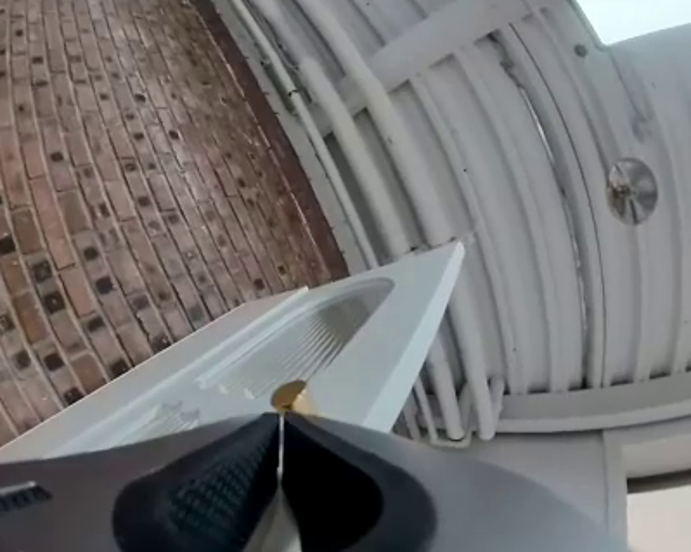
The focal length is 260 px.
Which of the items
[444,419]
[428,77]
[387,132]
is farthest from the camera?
[444,419]

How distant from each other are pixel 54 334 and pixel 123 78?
0.805 m

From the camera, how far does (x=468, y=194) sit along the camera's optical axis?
1.204 metres

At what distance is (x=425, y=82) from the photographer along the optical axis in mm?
1098

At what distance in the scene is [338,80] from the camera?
3.646ft

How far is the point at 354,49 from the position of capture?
83.2 centimetres

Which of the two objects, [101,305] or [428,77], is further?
[428,77]

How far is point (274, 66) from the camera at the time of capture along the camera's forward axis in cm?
94.9

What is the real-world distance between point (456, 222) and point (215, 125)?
1.146 metres

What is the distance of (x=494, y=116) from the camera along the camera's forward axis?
104.0 centimetres

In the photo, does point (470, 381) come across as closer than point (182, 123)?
No

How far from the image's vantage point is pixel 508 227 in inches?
46.71

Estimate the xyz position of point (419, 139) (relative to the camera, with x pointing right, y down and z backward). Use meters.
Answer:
(0.379, -0.656, -1.218)

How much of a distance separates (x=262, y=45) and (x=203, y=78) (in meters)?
0.341

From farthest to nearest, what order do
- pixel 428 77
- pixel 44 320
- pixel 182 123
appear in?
pixel 428 77, pixel 182 123, pixel 44 320

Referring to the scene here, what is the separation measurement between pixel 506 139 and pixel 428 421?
1.389m

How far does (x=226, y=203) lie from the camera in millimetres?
766

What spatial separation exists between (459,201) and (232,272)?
1.082 metres

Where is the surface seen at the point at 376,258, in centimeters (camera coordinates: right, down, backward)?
(13.6, -7.5, -115.6)

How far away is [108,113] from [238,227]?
538 mm

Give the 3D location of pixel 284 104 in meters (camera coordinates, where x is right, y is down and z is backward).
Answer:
(-0.256, -0.830, -1.115)

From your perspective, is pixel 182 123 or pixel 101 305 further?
pixel 182 123

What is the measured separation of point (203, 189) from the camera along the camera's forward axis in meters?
0.708
